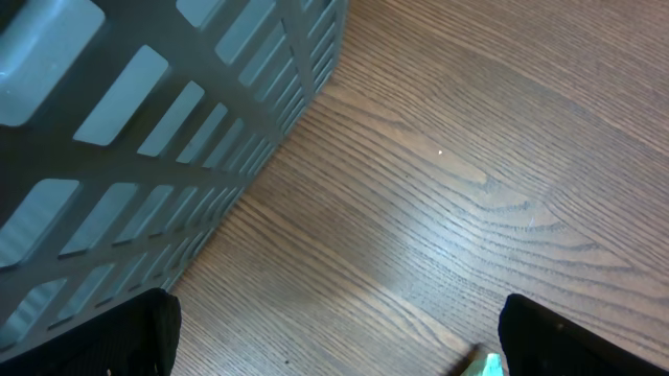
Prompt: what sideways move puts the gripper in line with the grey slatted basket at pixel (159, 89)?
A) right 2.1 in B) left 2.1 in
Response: B)

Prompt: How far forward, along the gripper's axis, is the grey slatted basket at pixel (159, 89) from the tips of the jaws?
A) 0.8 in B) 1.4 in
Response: B)

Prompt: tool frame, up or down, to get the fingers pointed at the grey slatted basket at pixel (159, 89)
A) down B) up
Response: B)

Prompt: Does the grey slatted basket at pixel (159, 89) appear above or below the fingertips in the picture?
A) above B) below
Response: A)

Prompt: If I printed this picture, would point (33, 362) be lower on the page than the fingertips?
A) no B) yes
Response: B)

